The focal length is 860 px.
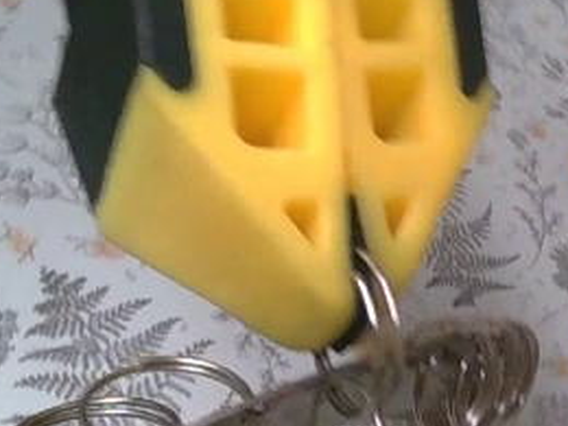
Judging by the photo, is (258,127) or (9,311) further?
(9,311)

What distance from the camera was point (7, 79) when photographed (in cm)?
51.1

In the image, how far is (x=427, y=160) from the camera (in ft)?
0.379

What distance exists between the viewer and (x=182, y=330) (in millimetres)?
431

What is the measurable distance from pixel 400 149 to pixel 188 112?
0.029m

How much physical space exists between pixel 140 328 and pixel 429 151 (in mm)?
329

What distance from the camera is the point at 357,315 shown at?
0.110 metres

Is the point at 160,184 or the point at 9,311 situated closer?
the point at 160,184

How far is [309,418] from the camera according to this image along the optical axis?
0.120 meters

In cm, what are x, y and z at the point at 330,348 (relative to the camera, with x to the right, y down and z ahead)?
(0.7, 1.9, 11.8)

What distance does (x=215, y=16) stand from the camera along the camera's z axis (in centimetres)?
10.6

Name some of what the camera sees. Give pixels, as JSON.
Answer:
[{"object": "keyring", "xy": [381, 348]}]

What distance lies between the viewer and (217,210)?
108 mm

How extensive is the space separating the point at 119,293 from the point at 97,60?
32.7cm

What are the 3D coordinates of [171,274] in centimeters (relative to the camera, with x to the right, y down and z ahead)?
(-1.6, 0.9, 12.4)

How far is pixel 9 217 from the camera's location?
44.9 cm
